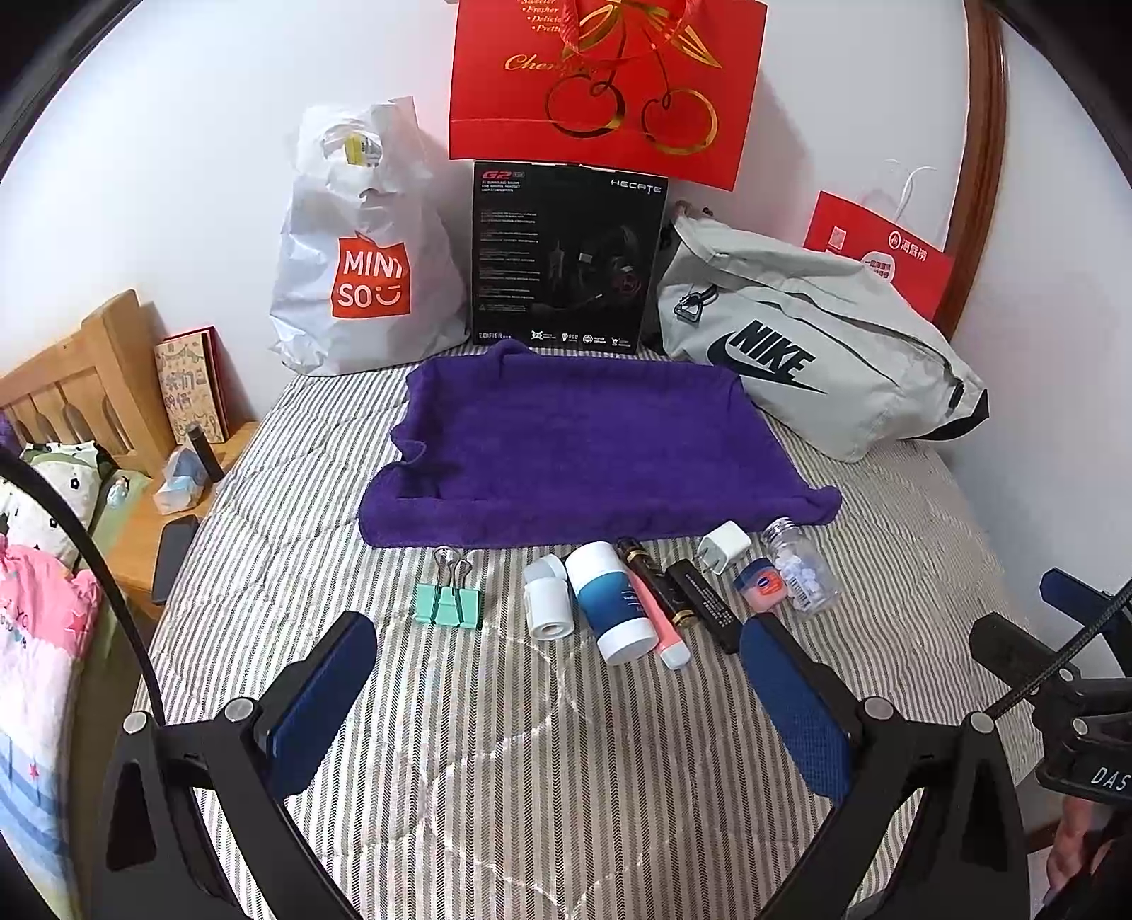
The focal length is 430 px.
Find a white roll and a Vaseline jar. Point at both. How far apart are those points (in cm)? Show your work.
White roll: at (548, 602), depth ~ 26.1 cm
Vaseline jar: at (759, 585), depth ~ 28.5 cm
Difference across the image ~ 15.1 cm
Depth difference = 28.5 - 26.1 = 2.4 cm
Straight-line distance = sqrt(difference across the image**2 + depth difference**2) = sqrt(15.1**2 + 2.4**2) = 15.3 cm
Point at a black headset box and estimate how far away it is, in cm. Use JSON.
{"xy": [566, 255], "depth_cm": 43.9}
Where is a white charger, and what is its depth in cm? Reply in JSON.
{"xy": [722, 548], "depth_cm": 30.0}
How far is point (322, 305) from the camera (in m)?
0.383
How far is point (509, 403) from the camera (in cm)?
43.0
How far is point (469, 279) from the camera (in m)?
0.476
